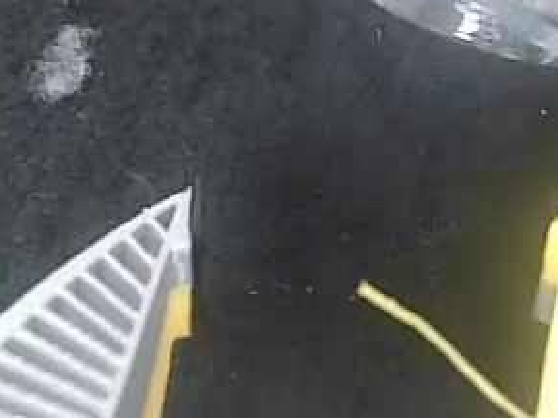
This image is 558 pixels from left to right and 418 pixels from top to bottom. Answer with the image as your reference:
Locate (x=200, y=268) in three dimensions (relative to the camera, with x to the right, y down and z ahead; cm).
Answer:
(-1.4, 1.0, 15.5)

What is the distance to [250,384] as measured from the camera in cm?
15.9

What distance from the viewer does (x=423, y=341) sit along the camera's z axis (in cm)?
16.1

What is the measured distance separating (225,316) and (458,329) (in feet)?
0.14

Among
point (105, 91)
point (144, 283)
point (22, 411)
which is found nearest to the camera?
point (22, 411)

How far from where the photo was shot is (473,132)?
0.519 feet

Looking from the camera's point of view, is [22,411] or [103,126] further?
[103,126]

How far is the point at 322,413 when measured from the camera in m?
0.16

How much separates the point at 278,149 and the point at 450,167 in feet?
0.10

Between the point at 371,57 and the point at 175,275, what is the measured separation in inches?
2.42

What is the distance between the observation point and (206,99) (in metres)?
0.15

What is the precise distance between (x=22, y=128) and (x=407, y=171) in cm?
6.7

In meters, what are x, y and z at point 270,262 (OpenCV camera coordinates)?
(-0.002, 0.009, 0.156)

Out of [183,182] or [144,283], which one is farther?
[183,182]

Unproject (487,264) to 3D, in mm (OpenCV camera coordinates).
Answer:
(38, 10, 161)

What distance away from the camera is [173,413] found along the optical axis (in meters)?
0.16

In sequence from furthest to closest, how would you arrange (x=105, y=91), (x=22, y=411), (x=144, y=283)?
1. (x=105, y=91)
2. (x=144, y=283)
3. (x=22, y=411)

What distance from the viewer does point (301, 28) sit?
0.499 ft

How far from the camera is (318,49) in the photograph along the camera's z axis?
0.502 ft

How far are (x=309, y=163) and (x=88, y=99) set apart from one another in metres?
0.04

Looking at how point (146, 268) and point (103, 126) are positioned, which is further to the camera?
point (103, 126)

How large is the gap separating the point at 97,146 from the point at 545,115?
0.08 meters

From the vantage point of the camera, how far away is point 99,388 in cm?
9.0
